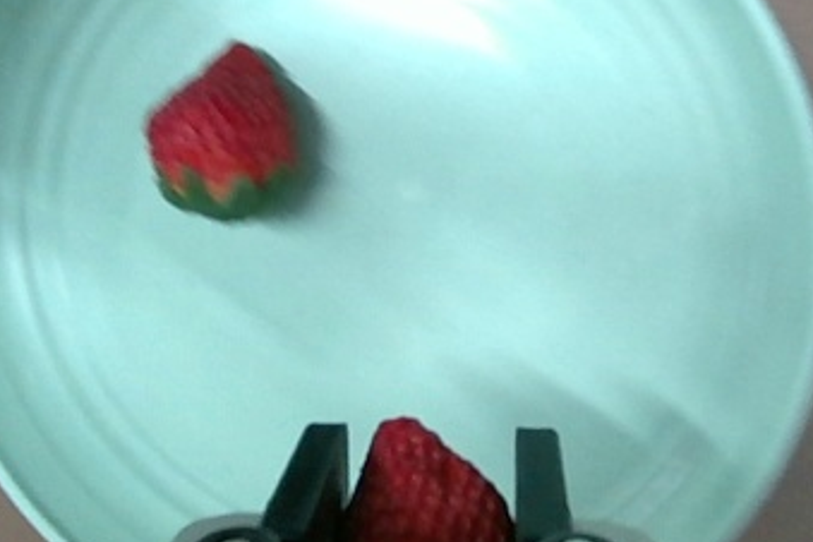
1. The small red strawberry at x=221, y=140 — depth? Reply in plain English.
It's 19.0 cm away.
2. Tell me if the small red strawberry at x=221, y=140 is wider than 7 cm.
no
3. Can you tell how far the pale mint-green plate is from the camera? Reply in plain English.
It's about 21.1 cm away.
